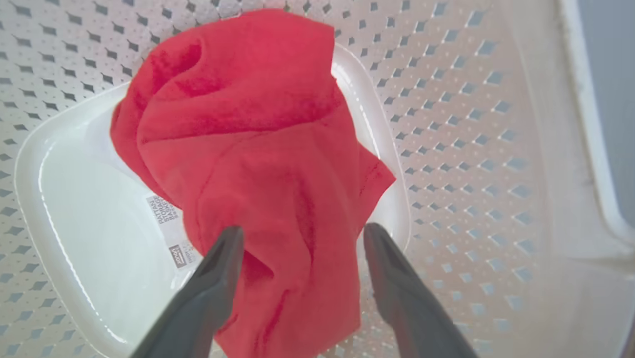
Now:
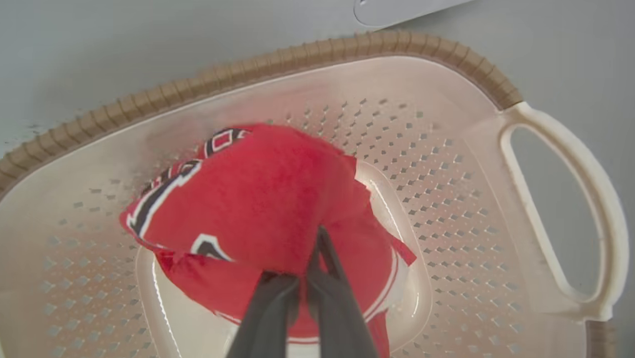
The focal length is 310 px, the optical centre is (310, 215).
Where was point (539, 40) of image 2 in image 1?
out of view
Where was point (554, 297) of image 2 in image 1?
[593, 237]
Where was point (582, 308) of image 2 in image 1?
out of view
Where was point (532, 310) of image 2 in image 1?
[551, 253]
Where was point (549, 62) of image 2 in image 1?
out of view
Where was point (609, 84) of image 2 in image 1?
out of view
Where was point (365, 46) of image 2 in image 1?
out of view
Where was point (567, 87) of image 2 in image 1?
out of view
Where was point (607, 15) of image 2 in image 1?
out of view
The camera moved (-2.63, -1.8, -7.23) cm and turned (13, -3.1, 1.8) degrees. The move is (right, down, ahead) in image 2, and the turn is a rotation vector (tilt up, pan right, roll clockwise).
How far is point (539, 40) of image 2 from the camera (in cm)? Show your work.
Match in image 1: out of view, so can't triangulate
Estimated depth: about 32.3 cm
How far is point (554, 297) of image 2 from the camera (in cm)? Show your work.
Match in image 1: (593, 237)
Lens distortion: too large to triangulate
Estimated depth: about 18.0 cm
